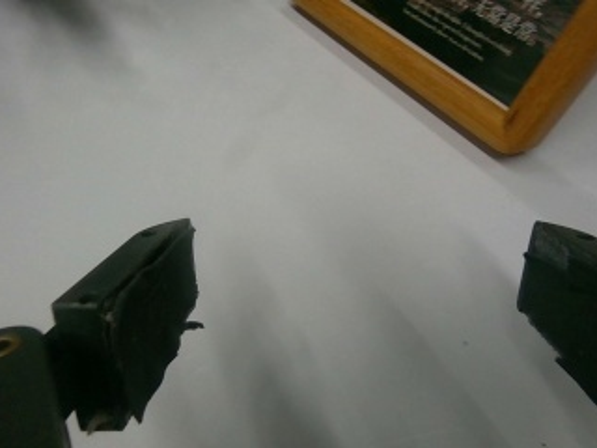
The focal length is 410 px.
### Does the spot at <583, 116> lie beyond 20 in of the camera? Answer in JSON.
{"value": false}

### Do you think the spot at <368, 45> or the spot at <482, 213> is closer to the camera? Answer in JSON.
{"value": "spot at <482, 213>"}

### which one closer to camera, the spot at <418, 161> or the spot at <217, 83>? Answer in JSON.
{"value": "spot at <418, 161>"}

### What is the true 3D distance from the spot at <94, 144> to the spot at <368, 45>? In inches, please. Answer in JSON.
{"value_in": 5.4}

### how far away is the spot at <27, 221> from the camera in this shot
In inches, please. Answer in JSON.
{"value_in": 6.3}

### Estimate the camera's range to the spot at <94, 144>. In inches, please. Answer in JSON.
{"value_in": 7.2}

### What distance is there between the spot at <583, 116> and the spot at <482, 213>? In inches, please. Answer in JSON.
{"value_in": 3.3}

